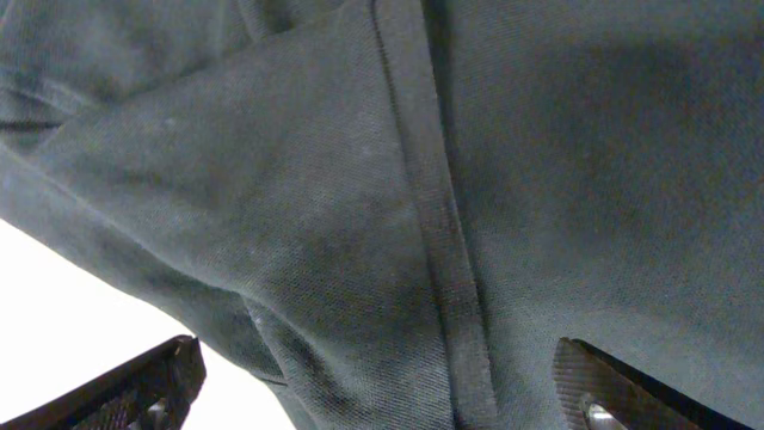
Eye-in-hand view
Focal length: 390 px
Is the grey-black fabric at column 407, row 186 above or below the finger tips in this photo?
The grey-black fabric at column 407, row 186 appears above the finger tips in the photo.

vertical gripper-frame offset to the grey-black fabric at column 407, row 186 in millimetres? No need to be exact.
Approximately 26 mm up.

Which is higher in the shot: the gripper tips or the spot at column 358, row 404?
In the shot, the gripper tips appear higher than the spot at column 358, row 404.

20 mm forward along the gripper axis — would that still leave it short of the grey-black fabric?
Yep.

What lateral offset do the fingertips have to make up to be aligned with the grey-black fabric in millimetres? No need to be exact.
Close to 9 mm right.

